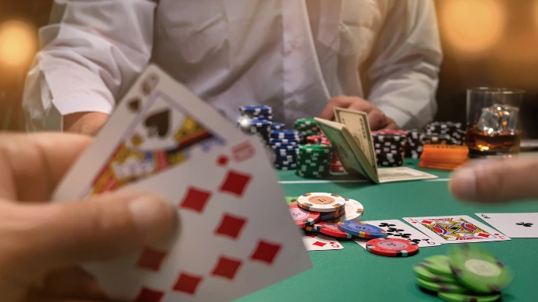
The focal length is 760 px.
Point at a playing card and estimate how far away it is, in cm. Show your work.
Location: (203, 197)
Edge pixels: (126, 97), (244, 293)
Apparent span = sqrt((244 - 126)**2 + (293 - 97)**2) = 229 px
True span ~ 8.3 cm
Distance from the camera = focal length * true span / apparent span = 760 * 8.3 / 229 = 27.5 cm
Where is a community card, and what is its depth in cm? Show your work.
Location: (456, 229)
Edge pixels: (403, 218), (510, 239)
Apparent span = sqrt((510 - 403)**2 + (239 - 218)**2) = 109 px
True span ~ 6.8 cm
Distance from the camera = focal length * true span / apparent span = 760 * 6.8 / 109 = 47.4 cm
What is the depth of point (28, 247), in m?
0.238
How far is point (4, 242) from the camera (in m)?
0.235
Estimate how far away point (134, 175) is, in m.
0.272
